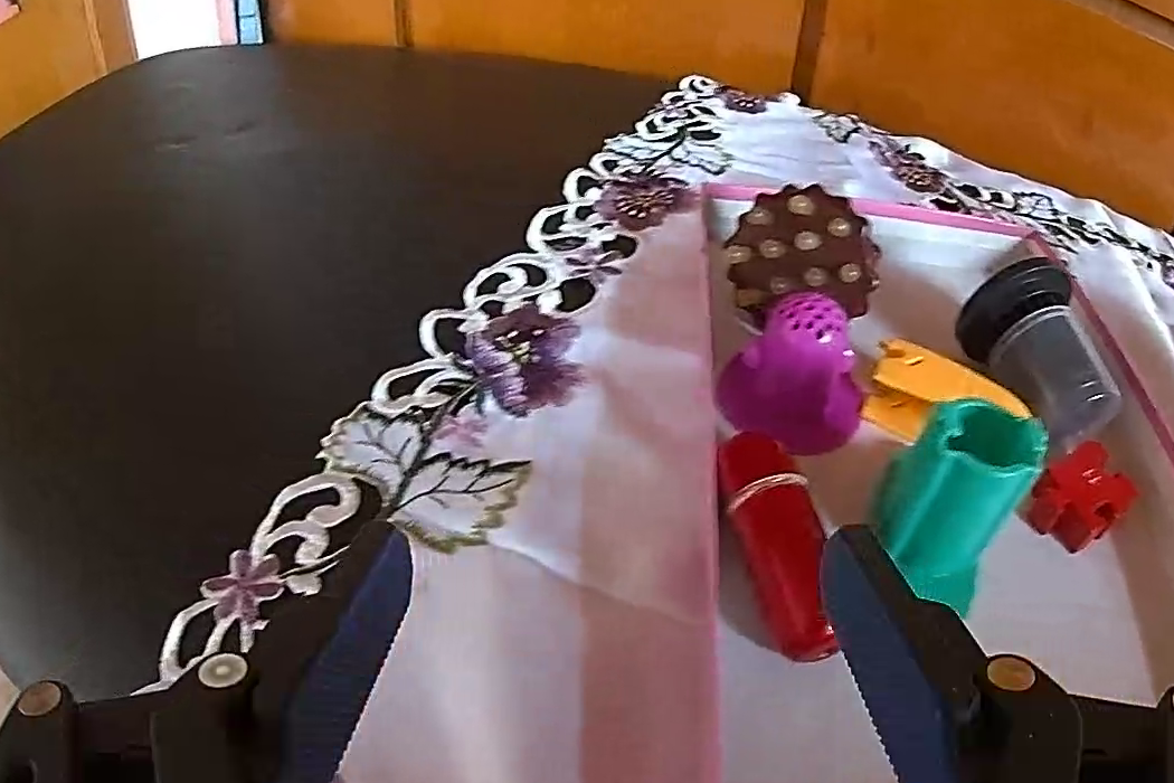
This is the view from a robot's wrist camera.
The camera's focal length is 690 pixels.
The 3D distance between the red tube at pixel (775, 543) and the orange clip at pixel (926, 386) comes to 3.7 inches.
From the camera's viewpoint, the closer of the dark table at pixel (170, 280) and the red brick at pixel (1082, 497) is the red brick.
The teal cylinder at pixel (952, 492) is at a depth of 6.6 inches.
